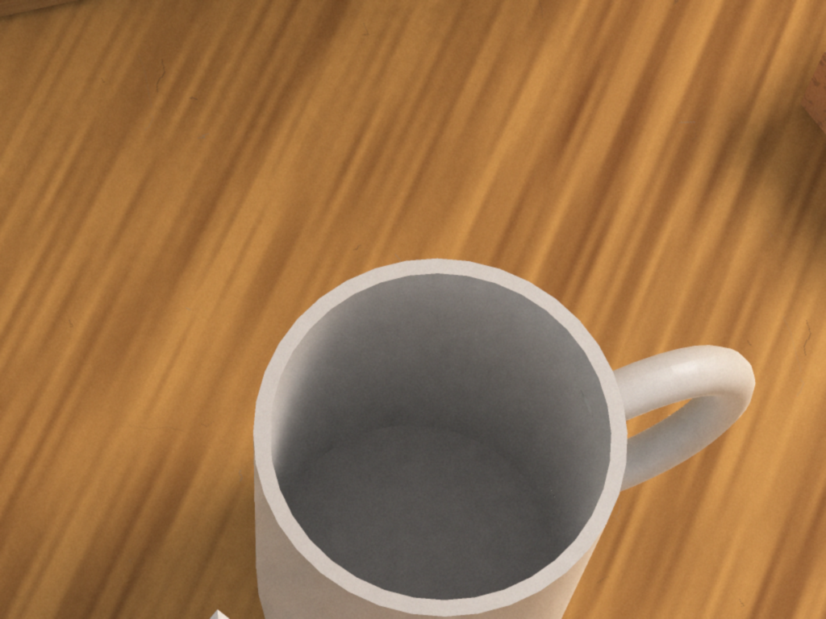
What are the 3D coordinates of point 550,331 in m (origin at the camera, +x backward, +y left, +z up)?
(-0.473, -0.026, -0.004)

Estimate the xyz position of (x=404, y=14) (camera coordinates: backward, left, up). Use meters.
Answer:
(-0.596, 0.002, 0.071)

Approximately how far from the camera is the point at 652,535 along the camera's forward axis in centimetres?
55.4

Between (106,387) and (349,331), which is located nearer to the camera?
(349,331)

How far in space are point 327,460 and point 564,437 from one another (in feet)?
0.22

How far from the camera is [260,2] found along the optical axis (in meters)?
0.59

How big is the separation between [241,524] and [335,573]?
0.349 feet

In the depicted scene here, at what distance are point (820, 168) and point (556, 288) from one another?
2.80 inches

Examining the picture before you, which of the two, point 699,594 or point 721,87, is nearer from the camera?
point 699,594

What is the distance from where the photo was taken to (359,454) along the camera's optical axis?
0.55m

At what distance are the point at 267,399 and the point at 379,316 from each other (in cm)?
3.7

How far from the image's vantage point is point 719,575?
0.55 metres

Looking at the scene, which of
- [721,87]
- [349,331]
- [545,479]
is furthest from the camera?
[721,87]

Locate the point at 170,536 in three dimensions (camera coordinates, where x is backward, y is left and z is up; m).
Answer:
(-0.548, 0.054, -0.050)

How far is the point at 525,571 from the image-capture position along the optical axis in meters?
0.55

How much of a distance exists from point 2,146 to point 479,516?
14.2 cm

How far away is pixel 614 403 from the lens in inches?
18.12

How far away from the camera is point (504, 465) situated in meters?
0.55

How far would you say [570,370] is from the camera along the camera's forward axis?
478mm

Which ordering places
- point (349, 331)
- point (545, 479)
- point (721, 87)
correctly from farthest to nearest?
point (721, 87) → point (545, 479) → point (349, 331)

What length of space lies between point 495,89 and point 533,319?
0.422ft

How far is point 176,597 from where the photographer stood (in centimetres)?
54.3
